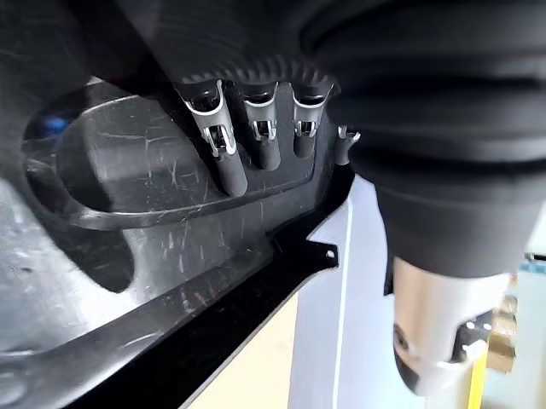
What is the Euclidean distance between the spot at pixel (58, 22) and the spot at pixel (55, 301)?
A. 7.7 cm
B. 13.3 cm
A
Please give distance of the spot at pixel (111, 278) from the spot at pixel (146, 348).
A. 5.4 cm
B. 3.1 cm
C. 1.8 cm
B
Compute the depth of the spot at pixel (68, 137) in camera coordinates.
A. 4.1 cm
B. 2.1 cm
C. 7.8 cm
C
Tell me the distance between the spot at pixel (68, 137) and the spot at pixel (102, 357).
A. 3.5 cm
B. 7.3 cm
B
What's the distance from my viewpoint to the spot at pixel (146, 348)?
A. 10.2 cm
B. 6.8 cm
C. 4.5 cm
A
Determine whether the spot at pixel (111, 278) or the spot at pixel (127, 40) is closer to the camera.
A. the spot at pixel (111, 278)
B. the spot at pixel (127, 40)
B
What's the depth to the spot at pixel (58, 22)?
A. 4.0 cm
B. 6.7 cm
B
